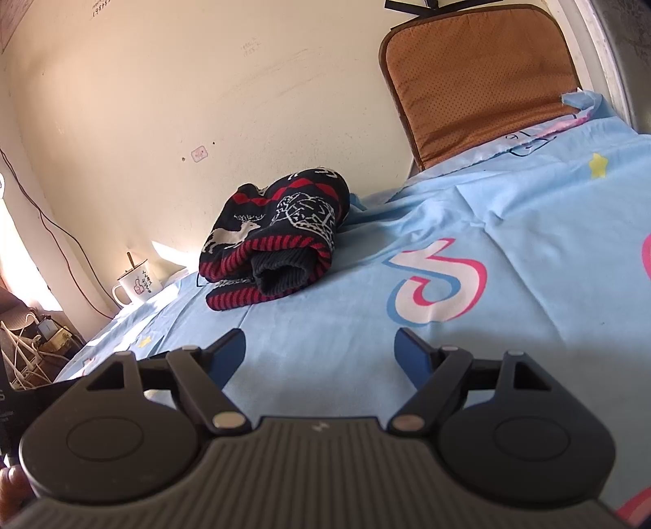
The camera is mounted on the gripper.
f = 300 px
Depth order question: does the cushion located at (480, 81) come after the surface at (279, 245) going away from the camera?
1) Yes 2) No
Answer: 1) Yes
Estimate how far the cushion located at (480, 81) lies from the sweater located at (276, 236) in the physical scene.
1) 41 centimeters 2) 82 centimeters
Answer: 1) 41 centimeters
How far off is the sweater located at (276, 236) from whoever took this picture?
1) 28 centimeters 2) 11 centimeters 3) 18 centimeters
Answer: 1) 28 centimeters
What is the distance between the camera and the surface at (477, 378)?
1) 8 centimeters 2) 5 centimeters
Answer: 1) 8 centimeters
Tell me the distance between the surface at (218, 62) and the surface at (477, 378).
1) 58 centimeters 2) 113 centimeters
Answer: 1) 58 centimeters
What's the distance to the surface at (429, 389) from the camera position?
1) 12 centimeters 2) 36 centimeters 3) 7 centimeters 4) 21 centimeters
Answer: 3) 7 centimeters
